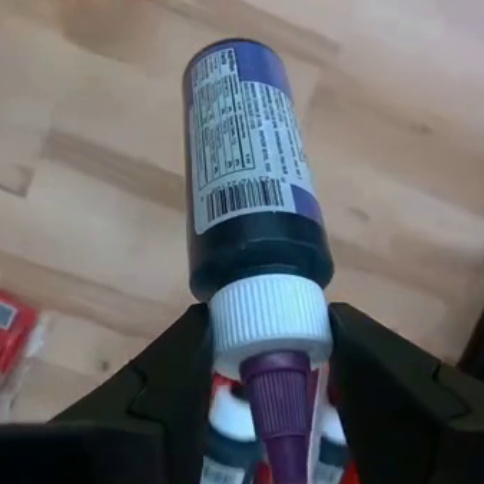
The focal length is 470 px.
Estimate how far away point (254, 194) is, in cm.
10.2
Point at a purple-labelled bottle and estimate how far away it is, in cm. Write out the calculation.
Location: (261, 262)
Edges: (191, 268), (331, 261)
Span in pixels = sqrt((331 - 191)^2 + (268 - 261)^2) = 140 px
Real span ≈ 3.1 cm
Depth = focal length * real span / span in pixels = 470 * 3.1 / 140 = 10.4 cm
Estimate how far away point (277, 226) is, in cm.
9.8
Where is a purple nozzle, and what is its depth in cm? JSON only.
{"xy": [274, 370], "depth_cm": 9.3}
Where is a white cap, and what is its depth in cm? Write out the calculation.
Location: (229, 411)
Edges: (232, 394), (232, 438)
Span in pixels = 438 - 394 = 44 px
Real span ≈ 2.0 cm
Depth = focal length * real span / span in pixels = 470 * 2.0 / 44 = 21.4 cm
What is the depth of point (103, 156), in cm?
25.9
